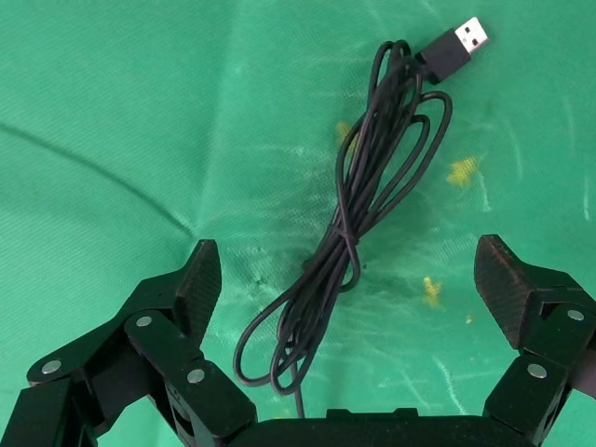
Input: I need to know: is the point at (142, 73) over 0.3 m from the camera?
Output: no
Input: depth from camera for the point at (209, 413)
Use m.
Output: The depth of the point at (209, 413) is 0.073 m.
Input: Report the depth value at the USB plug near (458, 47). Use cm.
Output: The USB plug near (458, 47) is at a depth of 16.1 cm.
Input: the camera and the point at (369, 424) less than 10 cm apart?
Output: yes
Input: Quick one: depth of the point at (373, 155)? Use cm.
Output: From where the picture was taken, the point at (373, 155) is about 15.9 cm away.
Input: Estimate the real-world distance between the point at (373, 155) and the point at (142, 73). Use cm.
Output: The distance of the point at (373, 155) from the point at (142, 73) is about 9.1 cm.
